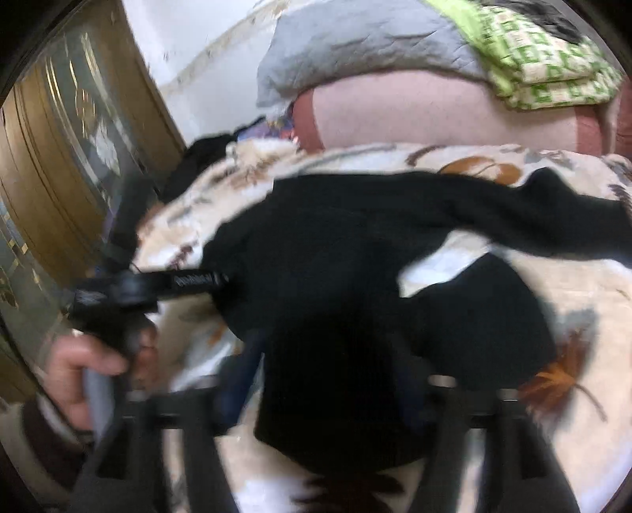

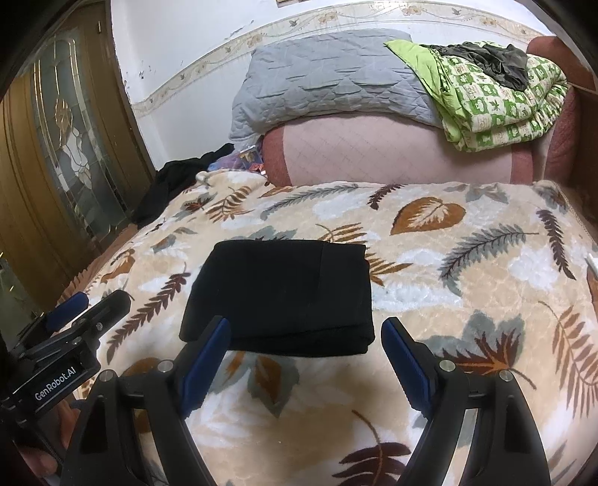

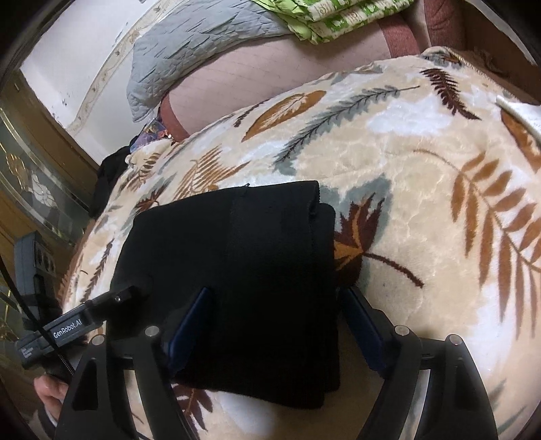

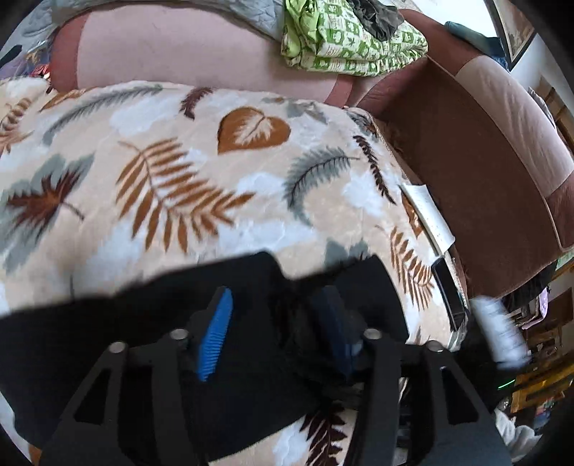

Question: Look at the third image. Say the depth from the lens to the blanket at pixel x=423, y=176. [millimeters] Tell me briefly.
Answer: The depth is 127mm.

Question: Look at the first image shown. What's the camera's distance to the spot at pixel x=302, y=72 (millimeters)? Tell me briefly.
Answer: Roughly 436mm from the viewpoint.

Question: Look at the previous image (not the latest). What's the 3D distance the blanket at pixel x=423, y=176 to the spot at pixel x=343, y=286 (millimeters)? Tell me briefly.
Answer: Best guess: 105mm.

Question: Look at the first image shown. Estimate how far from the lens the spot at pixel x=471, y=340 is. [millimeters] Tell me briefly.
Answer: That's 121mm.

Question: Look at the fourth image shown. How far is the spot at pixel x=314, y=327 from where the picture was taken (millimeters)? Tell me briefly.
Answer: It's 170mm away.

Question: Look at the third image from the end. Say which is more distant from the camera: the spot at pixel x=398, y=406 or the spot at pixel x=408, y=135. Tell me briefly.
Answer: The spot at pixel x=408, y=135, it's more distant.

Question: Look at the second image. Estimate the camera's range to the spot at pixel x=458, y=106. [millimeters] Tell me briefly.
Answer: Its depth is about 315mm.

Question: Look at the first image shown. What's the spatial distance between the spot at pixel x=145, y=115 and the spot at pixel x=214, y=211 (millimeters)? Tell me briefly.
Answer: Just about 1059mm.

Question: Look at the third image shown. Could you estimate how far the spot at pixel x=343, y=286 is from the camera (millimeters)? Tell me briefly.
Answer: Its depth is about 124mm.

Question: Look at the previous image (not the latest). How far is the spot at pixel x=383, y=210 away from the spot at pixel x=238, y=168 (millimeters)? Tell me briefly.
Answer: They're about 187mm apart.

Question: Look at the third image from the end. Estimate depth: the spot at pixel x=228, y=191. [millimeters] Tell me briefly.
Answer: Maybe 610mm.

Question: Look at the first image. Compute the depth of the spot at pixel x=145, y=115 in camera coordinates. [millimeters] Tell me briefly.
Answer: Looks like 803mm.

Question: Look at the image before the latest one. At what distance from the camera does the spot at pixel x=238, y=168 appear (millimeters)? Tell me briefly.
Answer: It's about 257mm away.

